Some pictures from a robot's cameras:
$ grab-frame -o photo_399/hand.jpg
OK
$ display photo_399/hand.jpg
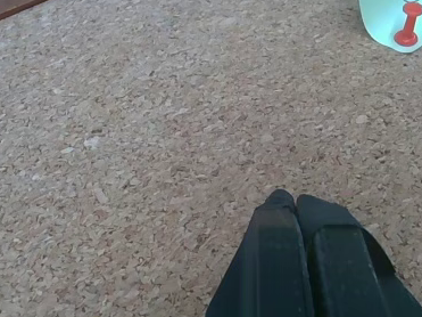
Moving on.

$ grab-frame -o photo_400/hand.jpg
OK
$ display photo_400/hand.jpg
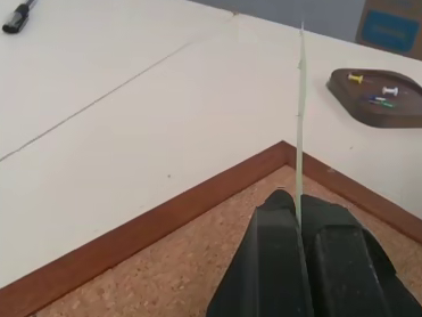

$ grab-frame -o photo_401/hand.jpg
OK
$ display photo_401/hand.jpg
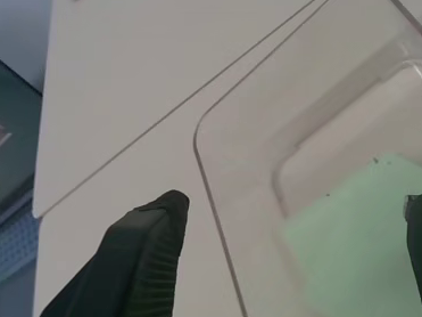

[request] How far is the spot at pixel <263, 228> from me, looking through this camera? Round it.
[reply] 22 cm
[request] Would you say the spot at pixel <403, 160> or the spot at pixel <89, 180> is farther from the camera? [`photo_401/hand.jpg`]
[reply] The spot at pixel <89, 180>
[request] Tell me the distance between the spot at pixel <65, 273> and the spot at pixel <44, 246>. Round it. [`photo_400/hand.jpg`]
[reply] 4 cm
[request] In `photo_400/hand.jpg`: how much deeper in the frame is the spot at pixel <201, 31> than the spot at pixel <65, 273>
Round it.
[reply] 32 cm
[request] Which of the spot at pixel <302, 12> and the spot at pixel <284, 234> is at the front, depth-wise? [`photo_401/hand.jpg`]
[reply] The spot at pixel <284, 234>
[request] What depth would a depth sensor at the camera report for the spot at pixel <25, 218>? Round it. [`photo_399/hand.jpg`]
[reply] 11 cm
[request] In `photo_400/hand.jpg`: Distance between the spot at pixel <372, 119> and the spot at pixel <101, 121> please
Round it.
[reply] 21 cm
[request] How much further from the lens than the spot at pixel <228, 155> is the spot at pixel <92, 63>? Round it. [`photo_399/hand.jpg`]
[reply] 3 cm
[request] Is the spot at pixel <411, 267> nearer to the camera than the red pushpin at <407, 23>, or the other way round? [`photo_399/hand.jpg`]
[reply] The spot at pixel <411, 267>
